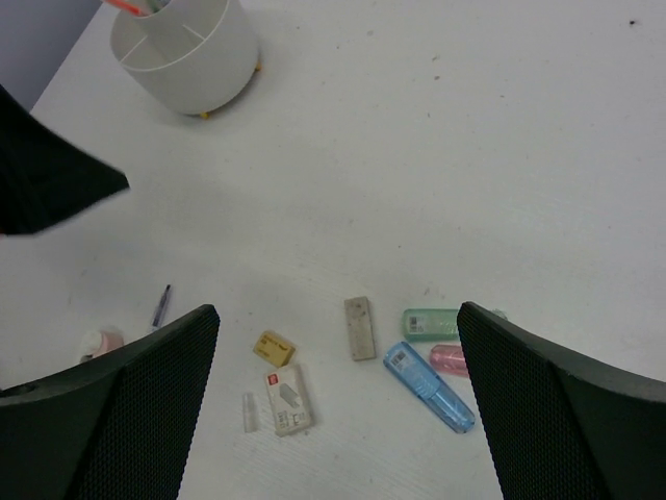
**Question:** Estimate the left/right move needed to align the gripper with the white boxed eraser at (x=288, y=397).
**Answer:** left by 4.3 centimeters

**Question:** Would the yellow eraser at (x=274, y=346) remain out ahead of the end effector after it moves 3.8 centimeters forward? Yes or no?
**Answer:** yes

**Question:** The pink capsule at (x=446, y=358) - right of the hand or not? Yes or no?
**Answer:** yes

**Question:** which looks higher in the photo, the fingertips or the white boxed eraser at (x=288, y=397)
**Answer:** the fingertips

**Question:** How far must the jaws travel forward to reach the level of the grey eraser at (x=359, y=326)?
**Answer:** 10.1 centimeters

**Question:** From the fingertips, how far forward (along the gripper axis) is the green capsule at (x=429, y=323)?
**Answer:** 9.3 centimeters

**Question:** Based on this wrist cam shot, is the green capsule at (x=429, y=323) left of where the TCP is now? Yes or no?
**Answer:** no

